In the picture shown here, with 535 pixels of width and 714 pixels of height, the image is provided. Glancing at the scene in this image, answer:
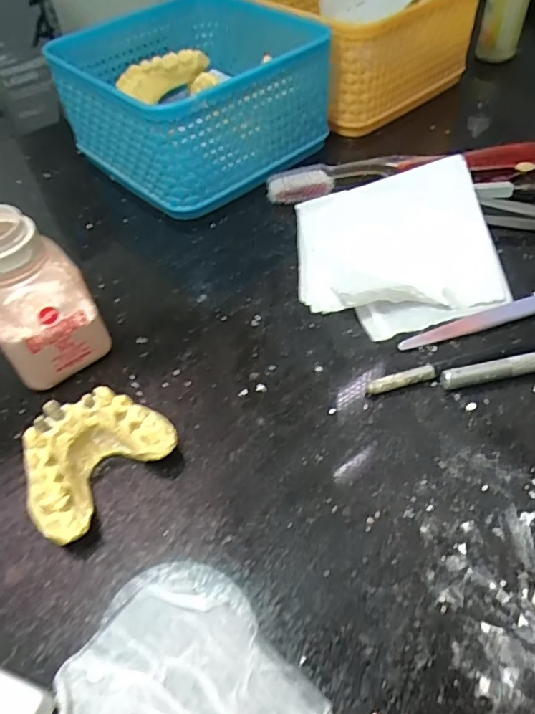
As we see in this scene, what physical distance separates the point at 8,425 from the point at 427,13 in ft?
1.093

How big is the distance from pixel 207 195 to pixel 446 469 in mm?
197

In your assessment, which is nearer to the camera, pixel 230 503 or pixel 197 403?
pixel 230 503

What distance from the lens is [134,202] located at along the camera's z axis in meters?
0.317

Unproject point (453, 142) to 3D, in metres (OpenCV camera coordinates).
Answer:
(0.182, -0.209, 0.510)

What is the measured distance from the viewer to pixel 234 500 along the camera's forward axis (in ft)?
0.611

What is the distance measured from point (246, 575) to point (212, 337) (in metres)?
0.111

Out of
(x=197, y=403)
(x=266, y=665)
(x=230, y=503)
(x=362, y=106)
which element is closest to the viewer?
(x=266, y=665)

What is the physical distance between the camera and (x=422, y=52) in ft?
1.117

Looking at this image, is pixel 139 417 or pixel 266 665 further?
pixel 139 417

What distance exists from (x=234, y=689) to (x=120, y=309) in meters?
0.175

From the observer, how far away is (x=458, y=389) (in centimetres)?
21.0

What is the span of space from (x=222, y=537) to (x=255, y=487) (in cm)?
2.2

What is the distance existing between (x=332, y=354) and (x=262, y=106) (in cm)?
15.2

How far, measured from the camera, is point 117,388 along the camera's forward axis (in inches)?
8.86

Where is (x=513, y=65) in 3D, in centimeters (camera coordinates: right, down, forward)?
(21.7, -25.6, 46.4)

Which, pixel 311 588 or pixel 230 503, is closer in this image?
pixel 311 588

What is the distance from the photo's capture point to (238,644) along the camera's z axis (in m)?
0.154

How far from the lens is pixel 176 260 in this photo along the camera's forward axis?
0.277 metres

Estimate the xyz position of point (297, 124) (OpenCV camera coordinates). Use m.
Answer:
(0.018, -0.139, 0.315)

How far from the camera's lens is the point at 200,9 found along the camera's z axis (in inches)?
14.17

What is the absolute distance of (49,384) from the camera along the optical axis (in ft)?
0.731

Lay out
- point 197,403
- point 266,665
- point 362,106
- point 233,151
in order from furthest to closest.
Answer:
point 362,106
point 233,151
point 197,403
point 266,665
